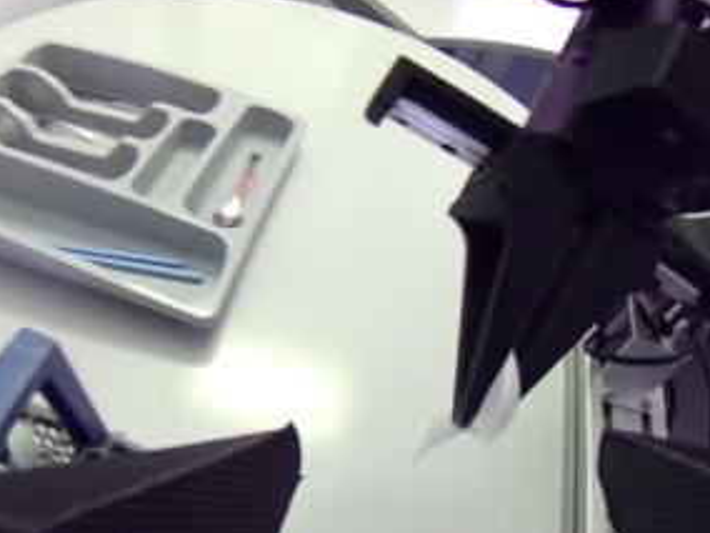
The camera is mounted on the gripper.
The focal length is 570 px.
Of the spot at pixel <186, 241> and the spot at pixel <558, 18>, the one nearer the lens is the spot at pixel <186, 241>.
The spot at pixel <421, 226> appears at a camera distance of 571 millimeters.
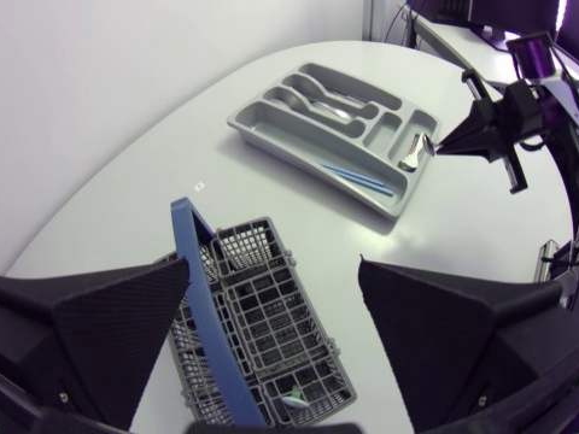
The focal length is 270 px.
Of the spot at pixel <331, 48> and the spot at pixel <169, 189>, the one nearer the lens is the spot at pixel <169, 189>.
The spot at pixel <478, 39> appears at a camera distance of 824 millimeters.
